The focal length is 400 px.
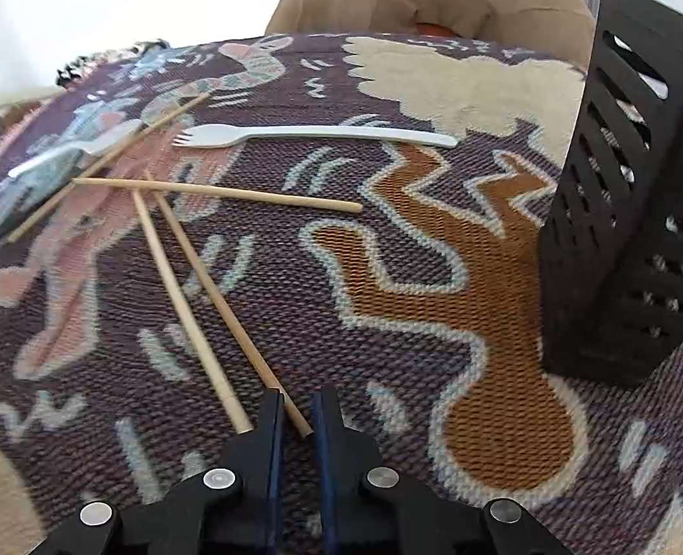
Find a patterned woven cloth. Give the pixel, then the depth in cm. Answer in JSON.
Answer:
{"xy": [485, 308], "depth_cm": 14.9}

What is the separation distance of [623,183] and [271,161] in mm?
185

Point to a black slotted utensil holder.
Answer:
(667, 217)

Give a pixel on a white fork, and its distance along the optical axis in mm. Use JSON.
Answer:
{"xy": [315, 132], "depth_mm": 234}

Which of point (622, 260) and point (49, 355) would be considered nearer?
point (622, 260)

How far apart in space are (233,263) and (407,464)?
0.110 m

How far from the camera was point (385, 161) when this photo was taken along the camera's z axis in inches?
8.59

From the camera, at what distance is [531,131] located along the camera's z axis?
0.797 ft

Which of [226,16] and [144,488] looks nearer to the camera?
[144,488]

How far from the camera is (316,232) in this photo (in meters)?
0.182

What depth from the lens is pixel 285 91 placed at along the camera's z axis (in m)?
0.298

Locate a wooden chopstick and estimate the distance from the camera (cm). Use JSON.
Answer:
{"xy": [225, 308], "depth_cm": 15.3}

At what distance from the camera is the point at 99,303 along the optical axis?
0.159 m

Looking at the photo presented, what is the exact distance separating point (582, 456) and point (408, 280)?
9.6cm

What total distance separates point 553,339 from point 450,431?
0.163 feet

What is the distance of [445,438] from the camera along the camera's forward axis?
117 millimetres

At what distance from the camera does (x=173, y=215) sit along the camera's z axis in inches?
7.75

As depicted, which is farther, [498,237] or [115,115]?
[115,115]

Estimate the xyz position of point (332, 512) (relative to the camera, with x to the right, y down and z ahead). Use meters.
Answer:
(-0.001, 0.046, 0.070)

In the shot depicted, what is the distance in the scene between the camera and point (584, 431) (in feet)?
0.372

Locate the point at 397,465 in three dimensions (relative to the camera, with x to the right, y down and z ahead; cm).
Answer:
(1.8, 5.7, 11.2)
